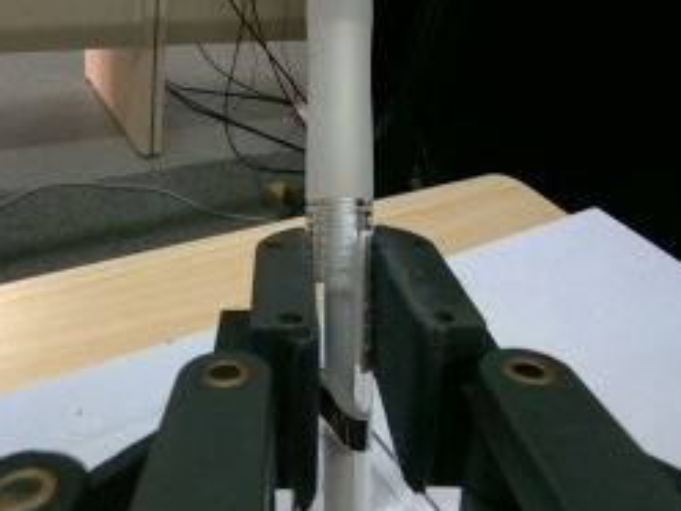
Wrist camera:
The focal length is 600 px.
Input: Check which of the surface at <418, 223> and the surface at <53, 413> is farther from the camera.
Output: I think the surface at <418, 223>.
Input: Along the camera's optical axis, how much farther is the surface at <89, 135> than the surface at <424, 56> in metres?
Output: Close to 0.44 meters.
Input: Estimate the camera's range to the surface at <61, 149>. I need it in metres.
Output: Depth: 1.63 meters.
